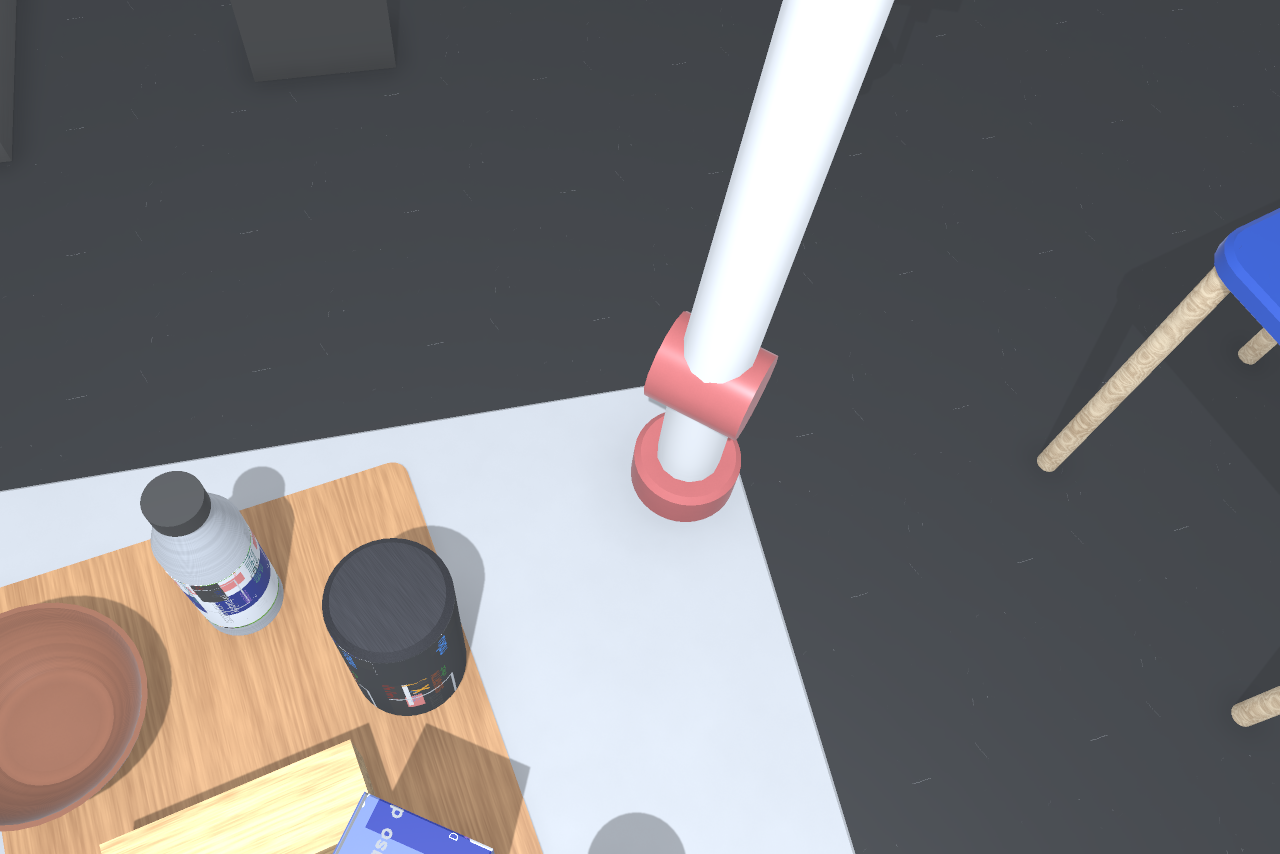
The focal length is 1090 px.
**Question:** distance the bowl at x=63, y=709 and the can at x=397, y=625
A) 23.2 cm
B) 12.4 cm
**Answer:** A)

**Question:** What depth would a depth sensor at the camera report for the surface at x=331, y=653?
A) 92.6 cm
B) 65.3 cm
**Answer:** B)

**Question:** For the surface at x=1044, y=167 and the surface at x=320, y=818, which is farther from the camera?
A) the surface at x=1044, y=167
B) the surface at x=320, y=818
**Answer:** A)

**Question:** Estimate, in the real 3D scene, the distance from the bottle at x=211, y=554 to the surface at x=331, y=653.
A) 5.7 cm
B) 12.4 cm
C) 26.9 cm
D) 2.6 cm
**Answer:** B)

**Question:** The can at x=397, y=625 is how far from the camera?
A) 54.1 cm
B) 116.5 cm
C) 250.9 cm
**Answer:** A)

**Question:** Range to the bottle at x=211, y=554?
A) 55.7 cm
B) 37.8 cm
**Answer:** A)

